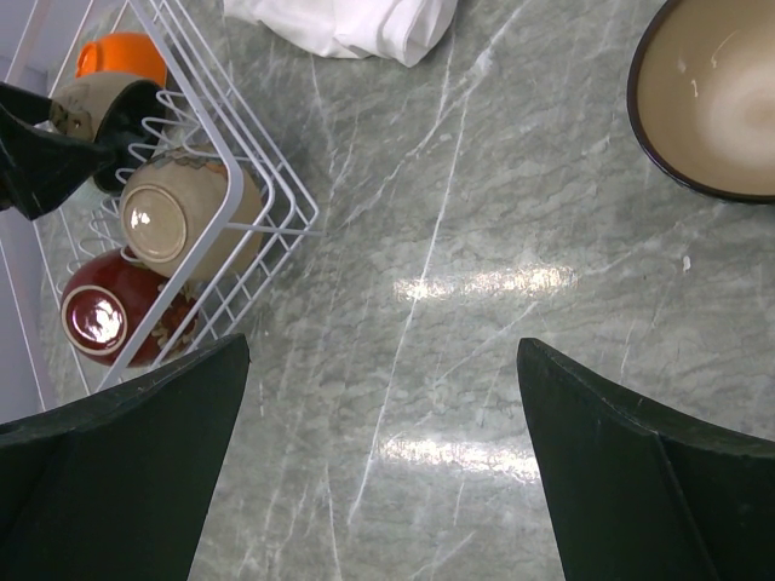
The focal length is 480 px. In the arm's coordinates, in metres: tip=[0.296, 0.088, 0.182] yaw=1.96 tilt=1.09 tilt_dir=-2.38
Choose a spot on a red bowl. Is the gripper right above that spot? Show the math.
Red bowl: pixel (114, 289)
Going straight down, the gripper lands at: (555, 340)
Error right in the picture: about -0.321 m
Error up in the picture: about 0.040 m
Picture right, in the arm's axes = (cos(yaw), sin(yaw)) = (cos(1.96), sin(1.96)) = (-0.379, 0.925)
Picture up, in the arm's axes = (-sin(yaw), cos(yaw)) = (-0.925, -0.379)
Move = error right * picture right + error up * picture up = -0.321 * (-0.379, 0.925) + 0.040 * (-0.925, -0.379) = (0.085, -0.312) m
Target = tip + move = (0.296, 0.088) + (0.085, -0.312) = (0.381, -0.224) m
Length of the move = sqrt(0.085^2 + (-0.312)^2) = 0.323 m
Lined up (within 0.02 m)? 0.323 >= 0.02, so no
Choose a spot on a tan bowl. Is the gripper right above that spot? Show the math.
Tan bowl: pixel (700, 87)
Going straight down, the gripper lands at: (555, 340)
Error right in the picture: about 0.084 m
Error up in the picture: about 0.125 m
Picture right, in the arm's axes = (cos(yaw), sin(yaw)) = (cos(1.96), sin(1.96)) = (-0.379, 0.925)
Picture up, in the arm's axes = (-sin(yaw), cos(yaw)) = (-0.925, -0.379)
Move = error right * picture right + error up * picture up = 0.084 * (-0.379, 0.925) + 0.125 * (-0.925, -0.379) = (-0.147, 0.030) m
Target = tip + move = (0.296, 0.088) + (-0.147, 0.030) = (0.149, 0.118) m
Length of the move = sqrt((-0.147)^2 + 0.030^2) = 0.150 m
Lined up (within 0.02 m)? 0.150 >= 0.02, so no
